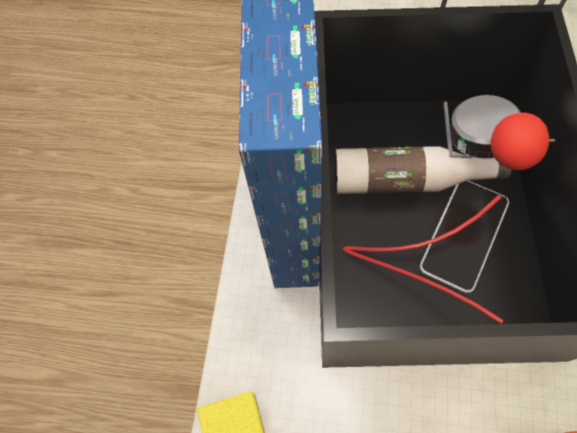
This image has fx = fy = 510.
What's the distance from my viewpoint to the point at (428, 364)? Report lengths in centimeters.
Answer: Depth: 59.6 cm.
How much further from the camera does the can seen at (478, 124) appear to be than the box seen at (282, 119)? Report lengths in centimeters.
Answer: Around 26.5 cm, I think.
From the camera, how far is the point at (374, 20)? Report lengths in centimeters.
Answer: It's 62.1 cm away.
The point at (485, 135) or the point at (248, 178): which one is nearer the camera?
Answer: The point at (248, 178) is nearer.
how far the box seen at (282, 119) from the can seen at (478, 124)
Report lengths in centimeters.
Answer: My estimate is 36.2 cm.
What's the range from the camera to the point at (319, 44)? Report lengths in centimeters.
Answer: 60.2 cm.
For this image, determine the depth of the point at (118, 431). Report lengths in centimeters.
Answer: About 119.6 cm from the camera.
